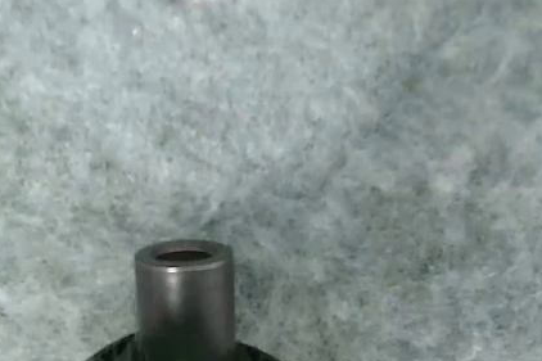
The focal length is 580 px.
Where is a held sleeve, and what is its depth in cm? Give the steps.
Pixel: (185, 326)
Edges: (136, 342), (235, 337)
Size in pixels = √((235 - 136)² + (342 - 337)²) = 99 px
Physical size ≈ 1.9 cm
Distance from the camera = focal length · physical size / size in pixels = 580 · 1.9 / 99 = 11.1 cm
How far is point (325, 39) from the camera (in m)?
0.12
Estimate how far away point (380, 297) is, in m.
0.13
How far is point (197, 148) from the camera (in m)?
0.12
